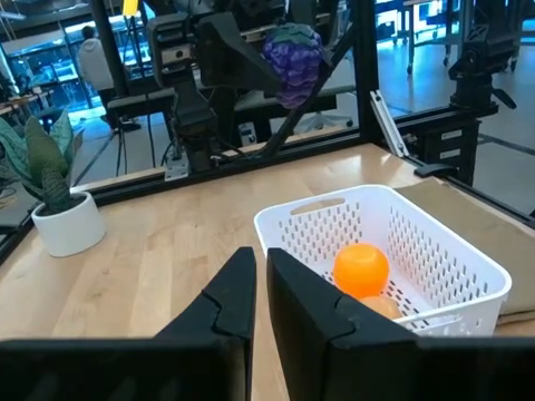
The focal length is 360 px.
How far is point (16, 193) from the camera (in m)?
3.69
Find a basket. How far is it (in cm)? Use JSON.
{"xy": [450, 273], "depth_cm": 28.8}
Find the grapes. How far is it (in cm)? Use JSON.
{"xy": [292, 65], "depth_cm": 26.4}
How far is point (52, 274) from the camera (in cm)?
53.5
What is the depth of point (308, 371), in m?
0.07
